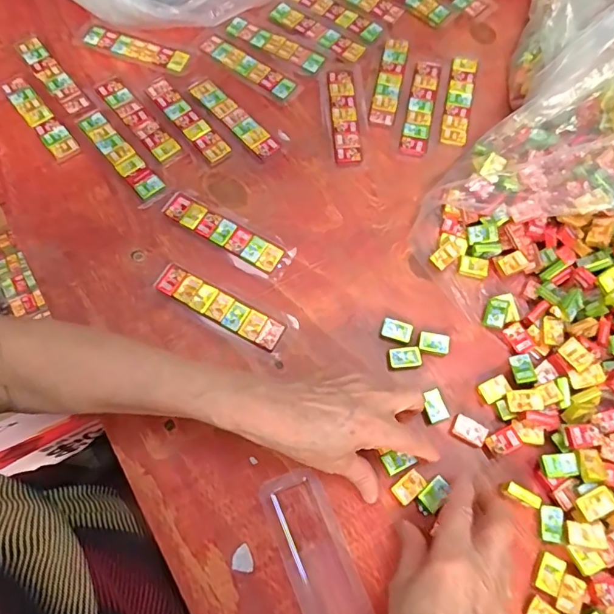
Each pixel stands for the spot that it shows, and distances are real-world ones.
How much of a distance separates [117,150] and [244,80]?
15.3 centimetres

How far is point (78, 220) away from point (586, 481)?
490mm

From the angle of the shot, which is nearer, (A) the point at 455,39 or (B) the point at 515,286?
(B) the point at 515,286

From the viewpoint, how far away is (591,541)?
34.2cm

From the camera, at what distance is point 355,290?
1.434ft

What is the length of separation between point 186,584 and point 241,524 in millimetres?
55

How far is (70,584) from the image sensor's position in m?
0.280

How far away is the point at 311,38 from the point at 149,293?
1.134 ft

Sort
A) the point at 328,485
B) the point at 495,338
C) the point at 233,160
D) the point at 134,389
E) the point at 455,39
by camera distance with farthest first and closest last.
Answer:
the point at 455,39
the point at 233,160
the point at 495,338
the point at 328,485
the point at 134,389

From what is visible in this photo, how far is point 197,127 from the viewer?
486 mm

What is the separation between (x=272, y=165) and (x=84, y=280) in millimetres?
211

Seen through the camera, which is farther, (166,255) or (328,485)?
(166,255)

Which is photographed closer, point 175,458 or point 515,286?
point 175,458

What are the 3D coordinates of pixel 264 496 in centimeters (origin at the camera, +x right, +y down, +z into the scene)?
(-3.3, 14.6, 36.6)

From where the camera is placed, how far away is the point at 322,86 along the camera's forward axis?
0.509 m

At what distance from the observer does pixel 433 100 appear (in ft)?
1.665

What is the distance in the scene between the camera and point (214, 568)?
35.0cm

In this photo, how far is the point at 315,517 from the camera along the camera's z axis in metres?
0.363

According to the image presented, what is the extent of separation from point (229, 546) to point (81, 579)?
10.4cm

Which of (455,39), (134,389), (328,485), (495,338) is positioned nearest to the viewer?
(134,389)

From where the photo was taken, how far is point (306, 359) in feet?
1.346

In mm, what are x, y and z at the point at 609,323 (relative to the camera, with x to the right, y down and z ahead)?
(252, 13, 395)

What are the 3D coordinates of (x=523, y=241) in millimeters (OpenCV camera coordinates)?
(196, -60, 430)
